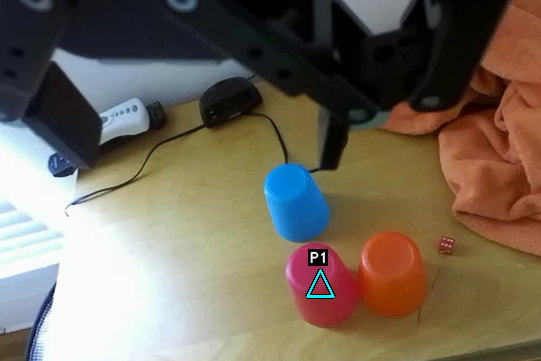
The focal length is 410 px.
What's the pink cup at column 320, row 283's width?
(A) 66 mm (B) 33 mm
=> A
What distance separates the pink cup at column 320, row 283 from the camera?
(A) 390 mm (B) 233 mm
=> A
